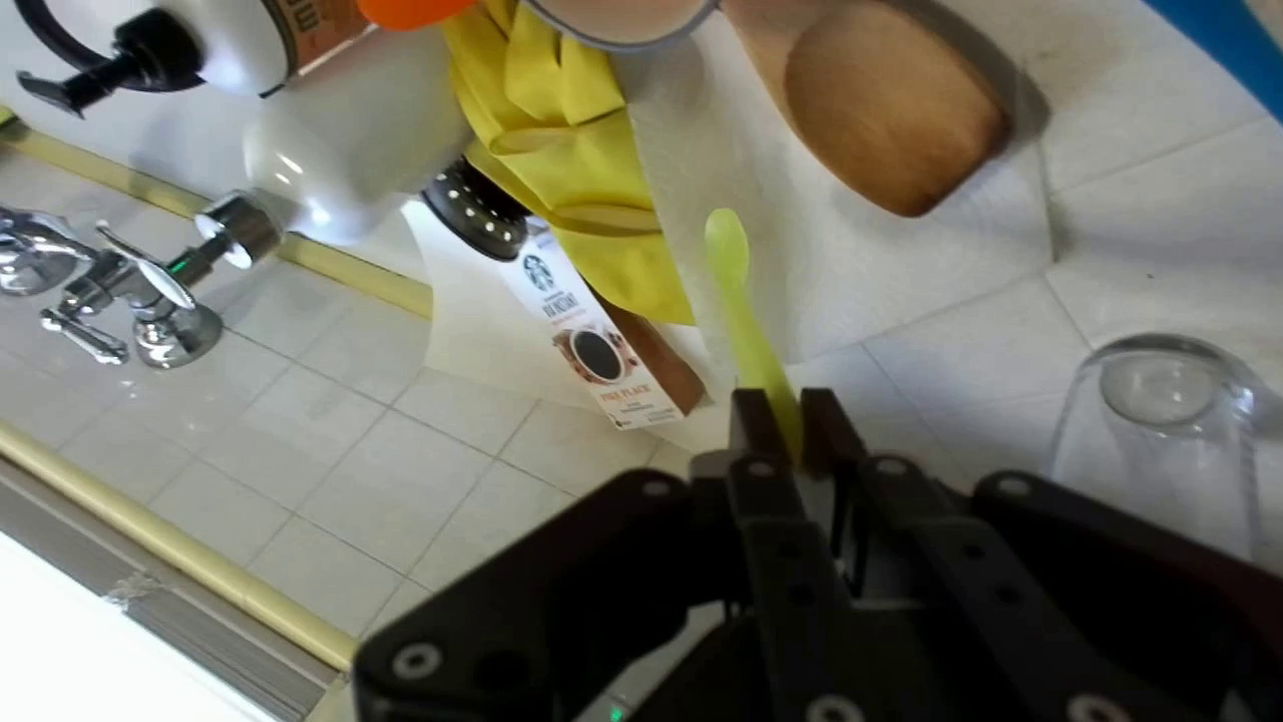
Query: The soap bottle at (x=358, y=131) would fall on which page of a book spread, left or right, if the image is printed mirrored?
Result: right
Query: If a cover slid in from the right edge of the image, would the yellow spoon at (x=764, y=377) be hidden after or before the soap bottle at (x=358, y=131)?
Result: before
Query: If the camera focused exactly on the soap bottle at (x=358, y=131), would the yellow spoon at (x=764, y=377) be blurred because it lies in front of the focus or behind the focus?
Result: in front of the focus
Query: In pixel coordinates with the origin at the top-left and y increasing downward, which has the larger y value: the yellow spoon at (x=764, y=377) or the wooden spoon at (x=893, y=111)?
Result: the yellow spoon
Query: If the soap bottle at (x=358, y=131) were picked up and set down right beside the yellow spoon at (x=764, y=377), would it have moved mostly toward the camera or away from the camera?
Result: toward the camera
